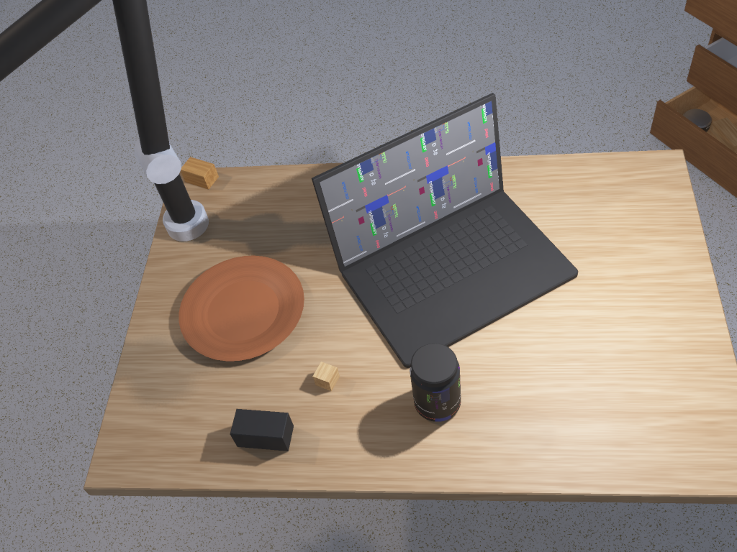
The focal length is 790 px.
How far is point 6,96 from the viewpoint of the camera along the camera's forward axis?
292.3cm

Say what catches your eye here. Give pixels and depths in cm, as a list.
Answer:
- laptop (436, 233): 141.5 cm
- plate (241, 308): 137.3 cm

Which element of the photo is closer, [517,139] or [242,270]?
[242,270]

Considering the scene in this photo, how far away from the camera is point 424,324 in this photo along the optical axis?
1.302 m

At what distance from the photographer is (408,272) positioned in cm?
136.9

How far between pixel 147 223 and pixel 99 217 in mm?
167

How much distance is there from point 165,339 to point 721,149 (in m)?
1.646

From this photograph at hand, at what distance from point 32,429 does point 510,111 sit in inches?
67.80

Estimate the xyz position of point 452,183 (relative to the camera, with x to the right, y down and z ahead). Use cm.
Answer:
(14.7, -16.3, 138.6)

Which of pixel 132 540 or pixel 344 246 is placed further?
pixel 132 540

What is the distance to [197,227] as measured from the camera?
4.817 feet

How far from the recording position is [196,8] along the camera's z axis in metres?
3.126

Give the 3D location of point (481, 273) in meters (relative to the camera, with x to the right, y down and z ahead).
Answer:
(0.194, -0.004, 1.351)

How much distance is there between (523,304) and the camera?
1309 millimetres

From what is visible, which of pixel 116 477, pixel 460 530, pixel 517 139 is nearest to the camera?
pixel 116 477

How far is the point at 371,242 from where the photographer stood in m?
1.377

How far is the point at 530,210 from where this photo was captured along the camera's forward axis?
1.437 meters

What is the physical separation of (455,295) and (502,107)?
142.3 cm
